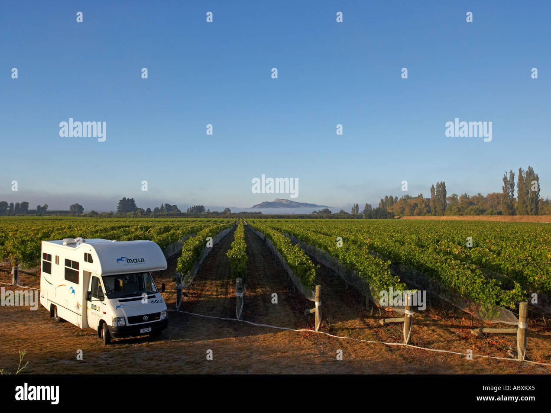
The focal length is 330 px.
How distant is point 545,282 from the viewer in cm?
1218

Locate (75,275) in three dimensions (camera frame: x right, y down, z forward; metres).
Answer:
(-7.21, 2.51, 11.88)

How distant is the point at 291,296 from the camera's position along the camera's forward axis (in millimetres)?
17765

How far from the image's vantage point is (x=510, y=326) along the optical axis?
11205 mm

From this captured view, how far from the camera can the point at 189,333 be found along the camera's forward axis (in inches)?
478

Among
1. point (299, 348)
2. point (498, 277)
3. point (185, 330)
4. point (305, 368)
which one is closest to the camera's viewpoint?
point (305, 368)

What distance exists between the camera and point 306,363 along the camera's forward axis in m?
9.30

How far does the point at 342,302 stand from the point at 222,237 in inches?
1578

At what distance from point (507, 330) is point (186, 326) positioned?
35.3ft

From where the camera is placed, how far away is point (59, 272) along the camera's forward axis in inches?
513

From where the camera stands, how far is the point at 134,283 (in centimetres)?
1137

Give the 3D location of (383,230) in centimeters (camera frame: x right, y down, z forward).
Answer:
(1505, 337, 4608)

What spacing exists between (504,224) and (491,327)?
69943 millimetres

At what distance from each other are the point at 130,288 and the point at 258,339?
4.70 m

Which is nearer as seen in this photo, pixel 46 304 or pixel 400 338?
pixel 400 338

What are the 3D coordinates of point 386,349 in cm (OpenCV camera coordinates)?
(347, 448, 1037)

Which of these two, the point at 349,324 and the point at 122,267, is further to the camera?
the point at 349,324

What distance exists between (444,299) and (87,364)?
13.5 metres

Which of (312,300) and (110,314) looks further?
(312,300)

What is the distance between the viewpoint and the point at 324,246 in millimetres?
27161

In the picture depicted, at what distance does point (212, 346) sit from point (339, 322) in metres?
5.25

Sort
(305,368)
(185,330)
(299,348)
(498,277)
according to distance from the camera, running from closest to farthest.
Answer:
1. (305,368)
2. (299,348)
3. (185,330)
4. (498,277)

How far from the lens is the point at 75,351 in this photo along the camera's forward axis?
10.2m
